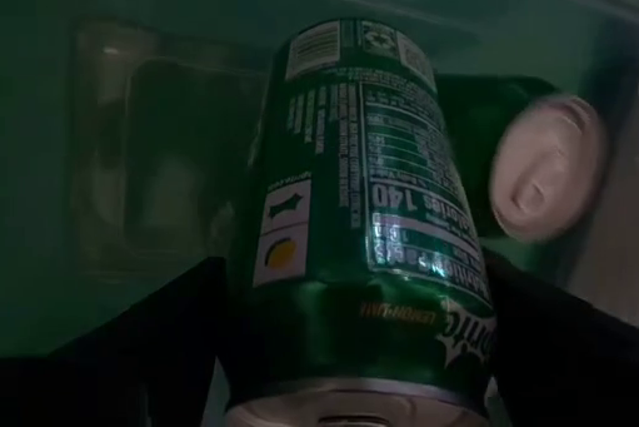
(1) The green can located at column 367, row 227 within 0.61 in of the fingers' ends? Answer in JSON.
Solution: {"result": false}
